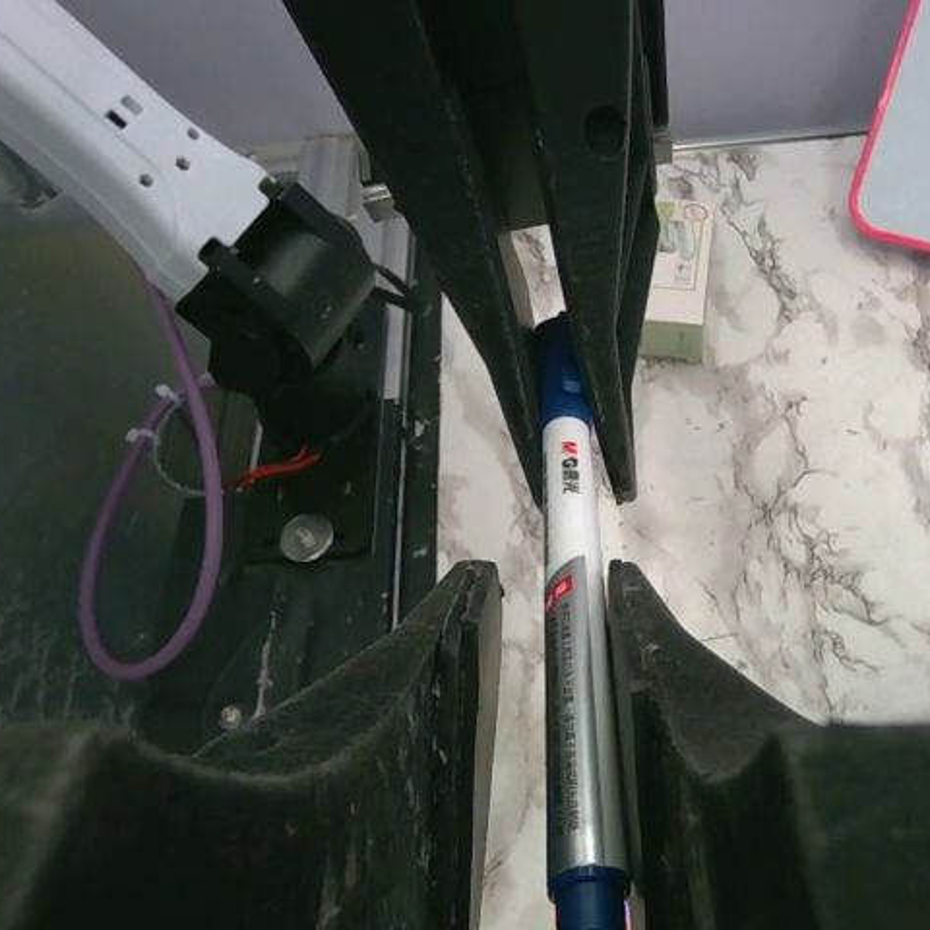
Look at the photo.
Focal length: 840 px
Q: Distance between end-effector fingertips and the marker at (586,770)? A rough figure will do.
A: 4 centimeters
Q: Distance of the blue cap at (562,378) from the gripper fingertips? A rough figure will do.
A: 5 centimeters
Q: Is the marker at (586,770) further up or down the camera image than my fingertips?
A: down
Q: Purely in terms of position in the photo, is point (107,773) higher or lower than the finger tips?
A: lower
